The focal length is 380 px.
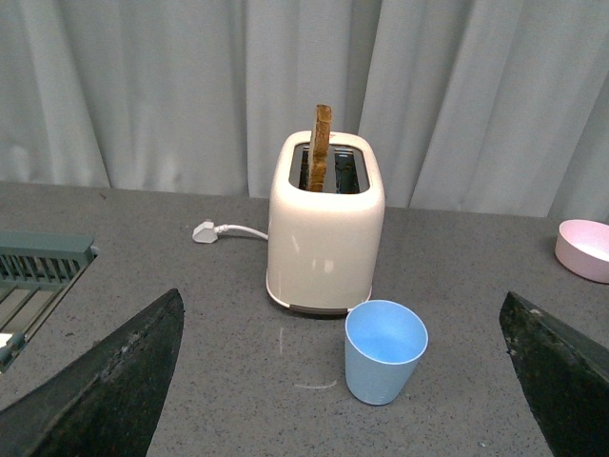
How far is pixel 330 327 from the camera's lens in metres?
0.466

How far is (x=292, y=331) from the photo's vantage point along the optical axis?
457 mm

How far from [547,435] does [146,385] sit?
8.9 centimetres

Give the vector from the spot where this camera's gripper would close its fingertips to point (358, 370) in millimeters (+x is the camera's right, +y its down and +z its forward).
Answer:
(40, 109, 252)

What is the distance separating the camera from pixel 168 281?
0.518 meters

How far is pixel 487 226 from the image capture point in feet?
2.255

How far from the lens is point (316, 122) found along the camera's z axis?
396 millimetres

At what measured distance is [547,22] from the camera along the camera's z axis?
21.45 inches

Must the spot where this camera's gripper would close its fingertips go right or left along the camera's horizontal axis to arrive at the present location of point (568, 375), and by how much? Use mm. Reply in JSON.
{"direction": "right", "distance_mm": 44}

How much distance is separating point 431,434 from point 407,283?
0.725 feet

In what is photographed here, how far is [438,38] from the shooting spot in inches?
22.56

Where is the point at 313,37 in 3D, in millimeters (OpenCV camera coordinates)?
(14, -295, 568)

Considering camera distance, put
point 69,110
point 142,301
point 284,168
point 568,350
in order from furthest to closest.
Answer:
point 69,110 → point 142,301 → point 284,168 → point 568,350

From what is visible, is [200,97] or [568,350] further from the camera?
[200,97]

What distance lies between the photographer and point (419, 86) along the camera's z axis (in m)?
0.611

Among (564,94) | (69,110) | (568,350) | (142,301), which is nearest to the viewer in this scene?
(568,350)

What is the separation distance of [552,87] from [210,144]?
0.570m

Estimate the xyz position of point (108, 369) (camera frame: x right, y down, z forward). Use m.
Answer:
(-0.036, 0.025, 0.069)

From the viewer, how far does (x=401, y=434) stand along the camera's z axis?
361mm

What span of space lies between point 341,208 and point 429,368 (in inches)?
8.16

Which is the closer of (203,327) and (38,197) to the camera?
(203,327)

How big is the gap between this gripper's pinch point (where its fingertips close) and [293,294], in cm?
35.7

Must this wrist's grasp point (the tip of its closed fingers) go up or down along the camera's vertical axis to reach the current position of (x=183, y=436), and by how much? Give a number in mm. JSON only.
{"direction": "down", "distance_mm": 168}

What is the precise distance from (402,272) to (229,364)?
0.283m

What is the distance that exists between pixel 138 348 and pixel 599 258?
25.72 inches

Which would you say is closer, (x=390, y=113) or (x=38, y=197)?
(x=390, y=113)

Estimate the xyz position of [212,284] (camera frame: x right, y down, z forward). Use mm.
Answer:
(-125, 68, 518)
